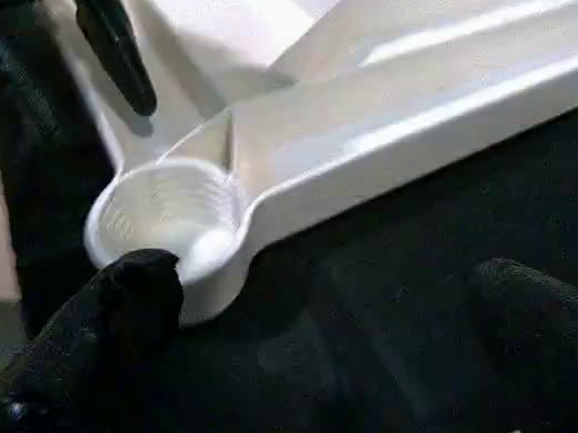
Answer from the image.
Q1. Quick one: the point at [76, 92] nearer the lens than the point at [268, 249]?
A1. no

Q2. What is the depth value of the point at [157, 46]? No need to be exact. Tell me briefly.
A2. Looks like 27 cm.

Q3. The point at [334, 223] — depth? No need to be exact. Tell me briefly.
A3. Roughly 19 cm from the viewpoint.

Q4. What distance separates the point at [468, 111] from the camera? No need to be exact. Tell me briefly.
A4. I'd say 21 cm.

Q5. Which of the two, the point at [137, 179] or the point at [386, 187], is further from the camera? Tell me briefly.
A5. It's the point at [386, 187].

